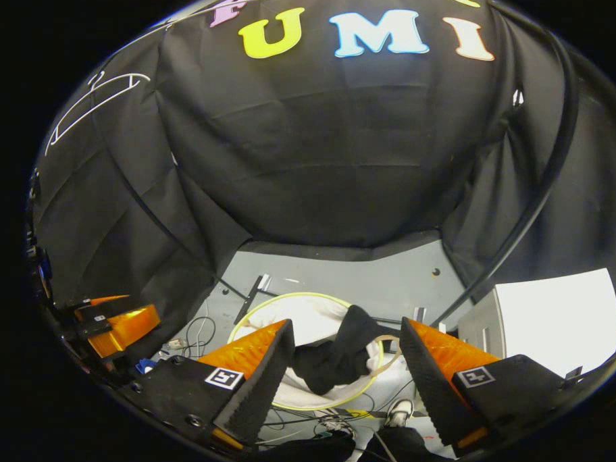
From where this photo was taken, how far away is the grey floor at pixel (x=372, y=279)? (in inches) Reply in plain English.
That's 39.9 inches.

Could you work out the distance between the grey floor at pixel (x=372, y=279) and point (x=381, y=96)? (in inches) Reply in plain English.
About 36.0 inches apart.

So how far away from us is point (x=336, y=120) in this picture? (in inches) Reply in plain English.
Estimated at 26.6 inches.

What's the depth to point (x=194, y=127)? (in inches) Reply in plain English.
29.1 inches from the camera.

